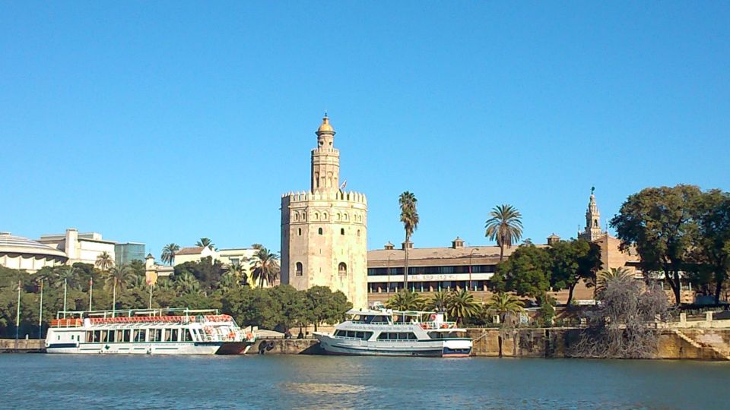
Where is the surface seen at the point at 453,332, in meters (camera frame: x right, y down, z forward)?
(6.64, 9.60, 76.50)

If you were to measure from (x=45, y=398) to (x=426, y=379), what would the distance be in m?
19.5

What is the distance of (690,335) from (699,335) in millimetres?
562

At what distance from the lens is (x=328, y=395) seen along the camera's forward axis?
47.1 m

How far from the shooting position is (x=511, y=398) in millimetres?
44594

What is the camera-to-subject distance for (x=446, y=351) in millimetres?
73688

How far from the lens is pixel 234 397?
46312mm

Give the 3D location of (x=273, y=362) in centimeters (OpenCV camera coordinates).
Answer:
(-630, 1084, 7019)

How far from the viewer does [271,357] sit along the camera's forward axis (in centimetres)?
7800

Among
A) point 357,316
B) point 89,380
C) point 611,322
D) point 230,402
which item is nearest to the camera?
point 230,402

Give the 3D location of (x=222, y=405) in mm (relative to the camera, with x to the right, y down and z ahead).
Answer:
(-6046, 8529, 43312)

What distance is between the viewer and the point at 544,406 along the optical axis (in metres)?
42.0

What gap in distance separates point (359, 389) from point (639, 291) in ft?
86.1

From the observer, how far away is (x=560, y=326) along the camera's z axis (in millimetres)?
73688

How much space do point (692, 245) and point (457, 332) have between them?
59.1 feet

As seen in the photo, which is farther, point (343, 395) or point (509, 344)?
point (509, 344)

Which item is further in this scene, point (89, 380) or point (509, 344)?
point (509, 344)

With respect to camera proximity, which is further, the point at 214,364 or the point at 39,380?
the point at 214,364

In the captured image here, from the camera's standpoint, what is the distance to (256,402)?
4450cm

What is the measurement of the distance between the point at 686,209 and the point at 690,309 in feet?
24.2

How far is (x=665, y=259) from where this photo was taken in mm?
76312

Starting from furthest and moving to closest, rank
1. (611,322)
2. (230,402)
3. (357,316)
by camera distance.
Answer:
(357,316) > (611,322) > (230,402)

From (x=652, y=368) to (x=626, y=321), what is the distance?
8757mm
